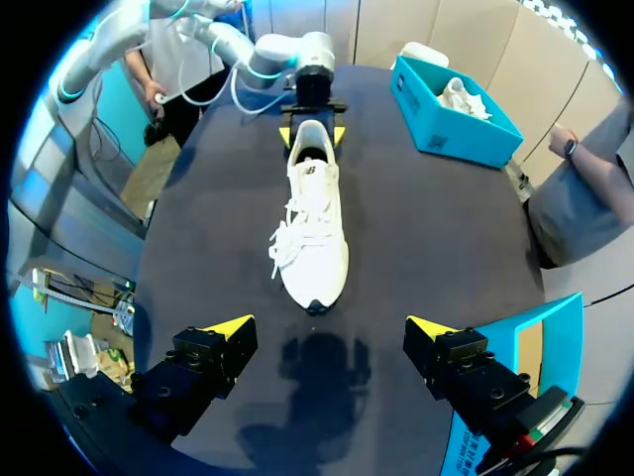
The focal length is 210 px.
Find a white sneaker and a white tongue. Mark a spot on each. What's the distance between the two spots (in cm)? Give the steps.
White sneaker: pixel (309, 252), depth ≈ 26.7 cm
White tongue: pixel (313, 171), depth ≈ 28.8 cm
Gap in the image plane ≈ 11.6 cm
Depth gap = 28.8 - 26.7 = 2.1 cm
Distance = sqrt(gap in the image plane^2 + depth gap^2) = sqrt(11.6^2 + 2.1^2) = 11.8 cm
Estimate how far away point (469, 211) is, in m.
0.38
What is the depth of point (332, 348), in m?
0.29
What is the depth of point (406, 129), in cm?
47.2
